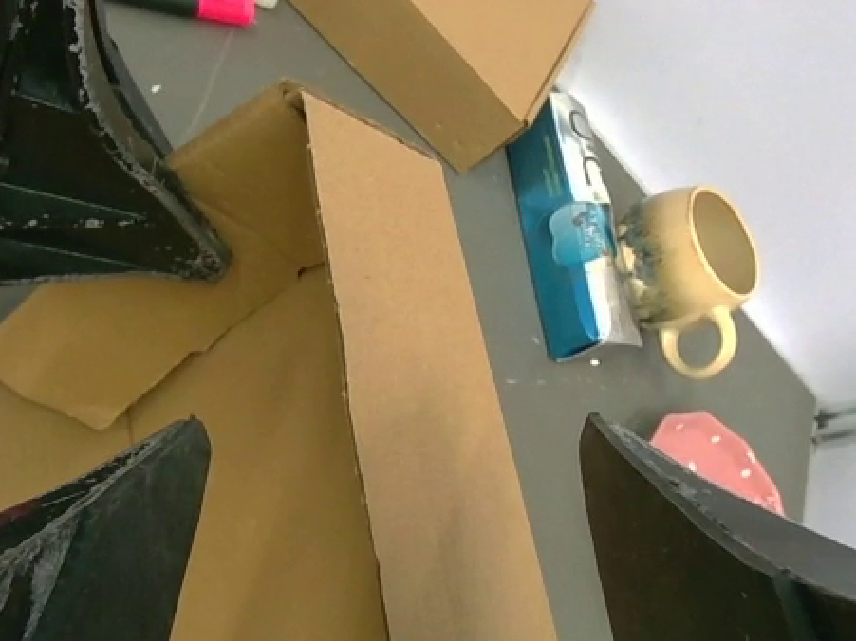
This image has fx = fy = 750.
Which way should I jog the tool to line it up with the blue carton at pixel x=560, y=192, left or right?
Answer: Right
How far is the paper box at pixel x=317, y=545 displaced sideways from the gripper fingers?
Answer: Left 2.5 cm
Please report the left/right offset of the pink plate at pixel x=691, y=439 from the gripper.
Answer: Right 21.0 cm
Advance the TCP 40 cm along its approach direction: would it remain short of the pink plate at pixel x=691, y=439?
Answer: No
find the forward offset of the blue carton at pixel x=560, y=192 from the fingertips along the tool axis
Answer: About 32.2 cm
